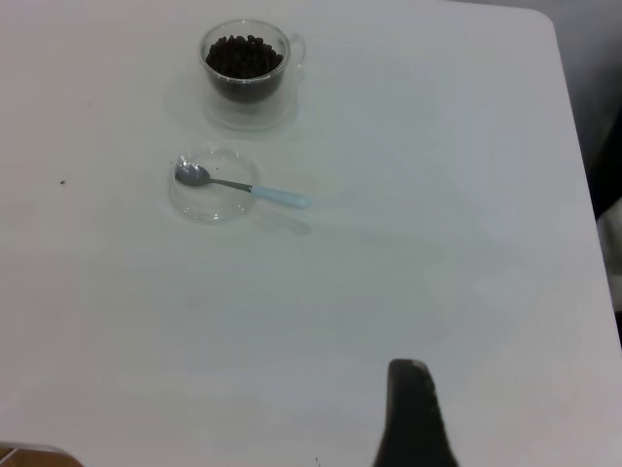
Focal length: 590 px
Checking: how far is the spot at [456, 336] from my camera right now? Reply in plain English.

I'd estimate 49.3 cm.

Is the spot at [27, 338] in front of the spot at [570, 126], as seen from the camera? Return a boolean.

True

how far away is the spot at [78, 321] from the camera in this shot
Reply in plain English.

Roughly 48.4 cm from the viewpoint.

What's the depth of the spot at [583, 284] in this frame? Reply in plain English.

Maybe 52.3 cm.

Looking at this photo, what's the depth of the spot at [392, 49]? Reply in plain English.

I'd say 66.8 cm.

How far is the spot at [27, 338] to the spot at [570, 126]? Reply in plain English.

Just about 55.2 cm.

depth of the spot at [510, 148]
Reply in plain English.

Around 60.0 cm.

